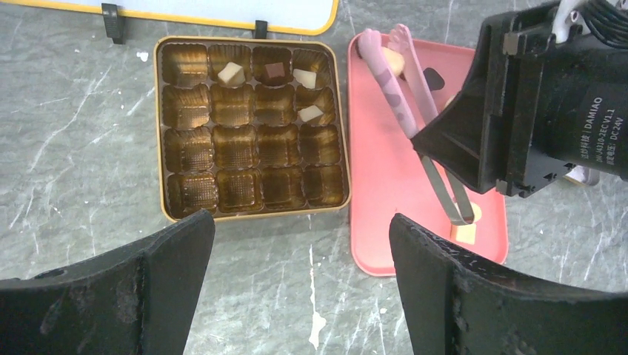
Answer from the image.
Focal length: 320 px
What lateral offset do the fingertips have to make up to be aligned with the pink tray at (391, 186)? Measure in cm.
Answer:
10.2 cm right or so.
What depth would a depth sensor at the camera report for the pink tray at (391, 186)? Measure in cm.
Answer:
About 40.1 cm from the camera.
